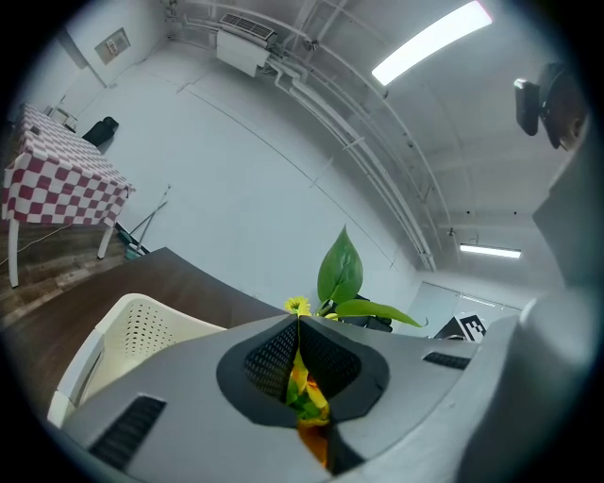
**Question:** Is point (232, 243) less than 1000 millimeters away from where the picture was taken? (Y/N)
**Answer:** N

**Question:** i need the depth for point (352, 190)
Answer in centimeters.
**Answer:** 223.4 centimeters

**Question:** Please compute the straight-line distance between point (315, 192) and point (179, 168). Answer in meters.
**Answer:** 1.828 meters

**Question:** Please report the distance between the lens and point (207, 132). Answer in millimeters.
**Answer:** 1366 millimeters

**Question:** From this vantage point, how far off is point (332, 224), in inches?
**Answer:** 83.8 inches

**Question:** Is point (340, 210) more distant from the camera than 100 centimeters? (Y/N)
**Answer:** Y

